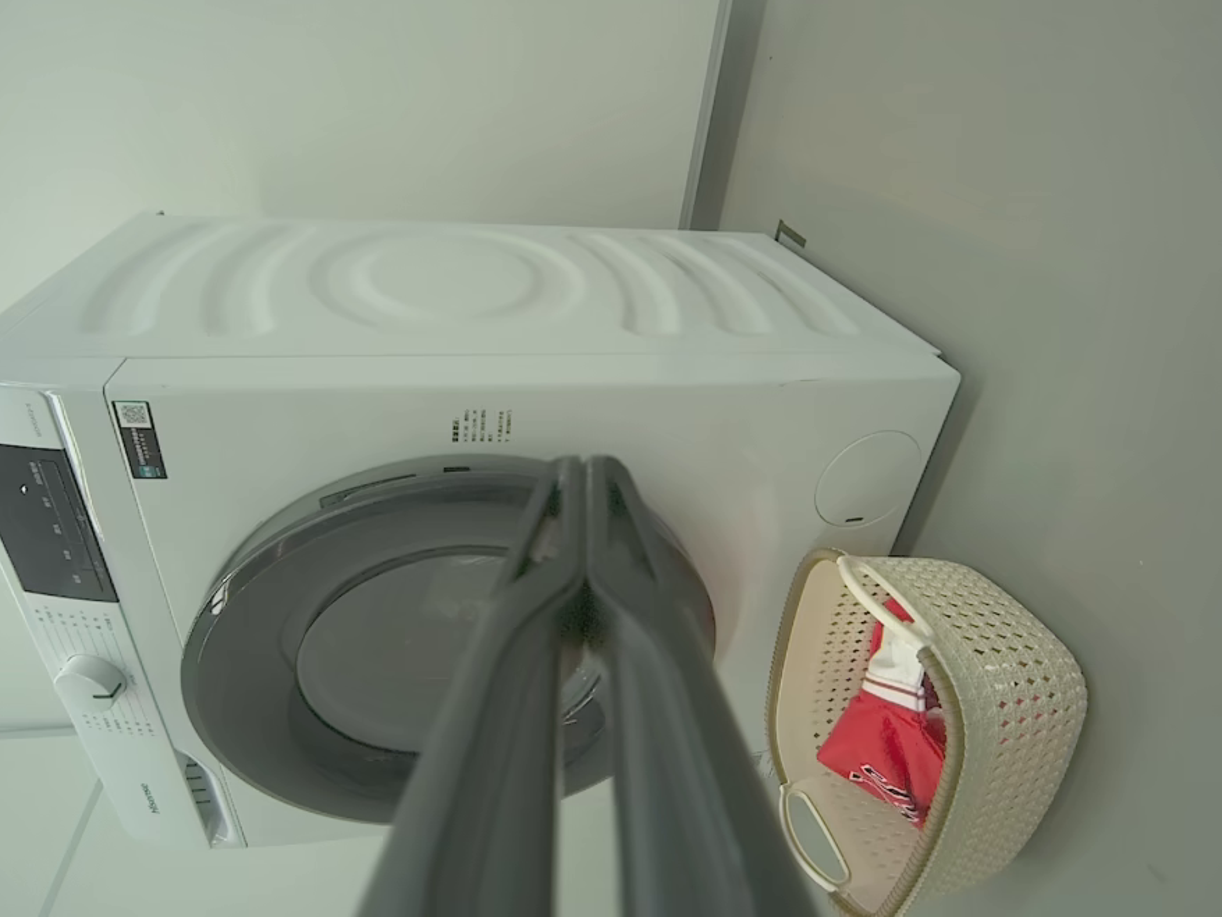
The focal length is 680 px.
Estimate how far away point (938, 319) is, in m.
0.605
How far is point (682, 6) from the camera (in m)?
0.895
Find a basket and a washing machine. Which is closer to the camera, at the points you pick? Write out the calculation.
Basket: at (1002, 668), depth ≈ 44.4 cm
Washing machine: at (260, 413), depth ≈ 50.2 cm
Compare the depths: 44.4 < 50.2
Closer to the camera: basket
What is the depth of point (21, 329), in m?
0.556
